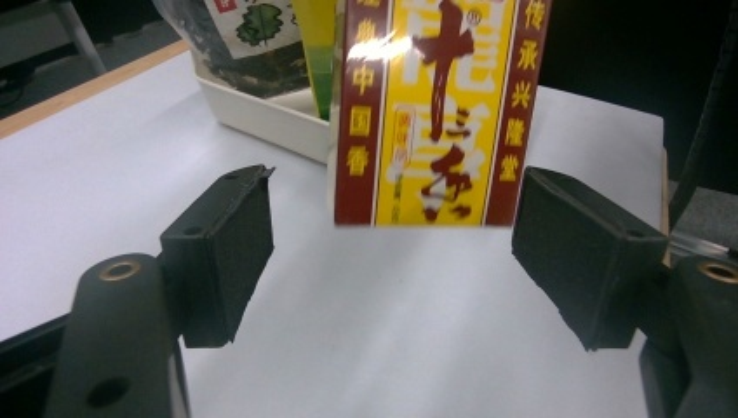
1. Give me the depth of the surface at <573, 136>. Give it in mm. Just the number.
341
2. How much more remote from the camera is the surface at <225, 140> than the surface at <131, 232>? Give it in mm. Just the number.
74
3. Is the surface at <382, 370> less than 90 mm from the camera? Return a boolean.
False
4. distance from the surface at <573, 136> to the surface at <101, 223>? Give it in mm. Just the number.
388
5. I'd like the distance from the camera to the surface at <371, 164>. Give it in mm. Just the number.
107
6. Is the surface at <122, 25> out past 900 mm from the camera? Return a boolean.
True
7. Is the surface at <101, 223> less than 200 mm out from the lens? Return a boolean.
False
